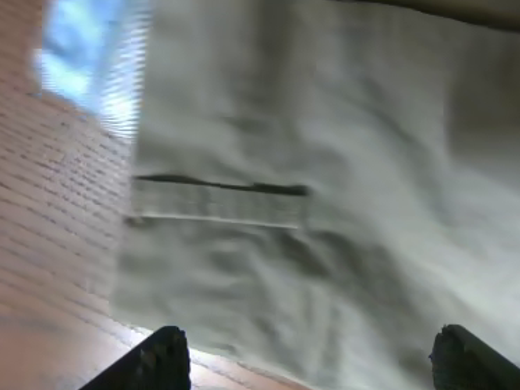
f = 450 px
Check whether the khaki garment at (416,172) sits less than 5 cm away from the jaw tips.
nope
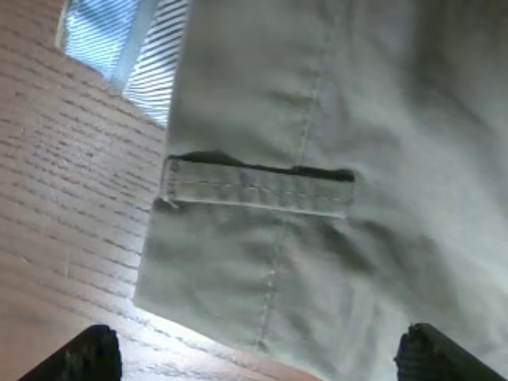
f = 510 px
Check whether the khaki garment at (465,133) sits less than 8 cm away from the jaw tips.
nope
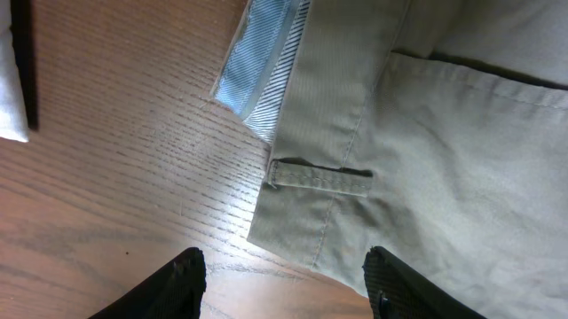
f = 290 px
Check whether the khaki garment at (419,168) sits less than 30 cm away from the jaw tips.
yep
